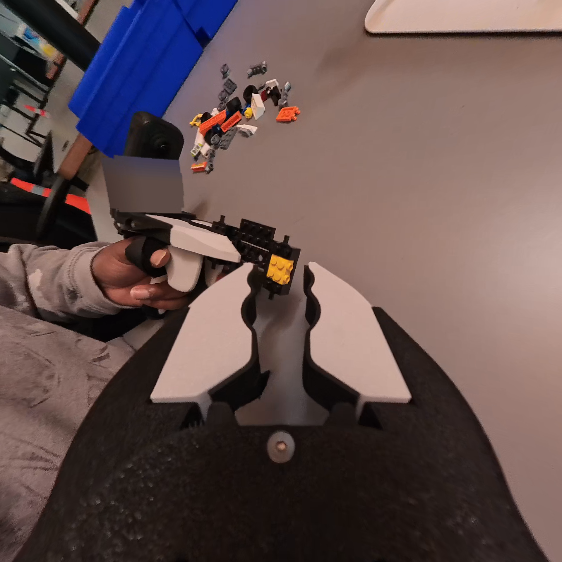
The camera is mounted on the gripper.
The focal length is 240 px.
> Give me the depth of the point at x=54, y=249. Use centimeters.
34.2 centimeters
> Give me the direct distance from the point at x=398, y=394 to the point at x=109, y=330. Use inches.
15.5 inches
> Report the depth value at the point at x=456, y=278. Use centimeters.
15.0 centimeters
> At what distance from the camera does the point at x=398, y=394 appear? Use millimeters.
63 millimeters
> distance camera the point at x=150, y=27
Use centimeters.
39.8 centimeters
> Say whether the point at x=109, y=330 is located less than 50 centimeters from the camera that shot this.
yep
